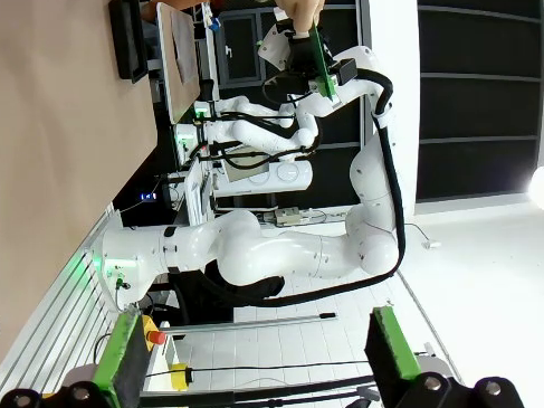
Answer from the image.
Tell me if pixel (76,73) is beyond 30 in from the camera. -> No.
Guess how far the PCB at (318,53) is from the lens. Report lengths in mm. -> Its depth is about 614 mm.
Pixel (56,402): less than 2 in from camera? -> No.
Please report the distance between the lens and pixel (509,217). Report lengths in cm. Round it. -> It's 492 cm away.
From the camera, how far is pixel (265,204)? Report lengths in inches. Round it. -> I'd estimate 213 in.
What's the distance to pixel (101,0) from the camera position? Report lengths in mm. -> Its depth is about 630 mm.
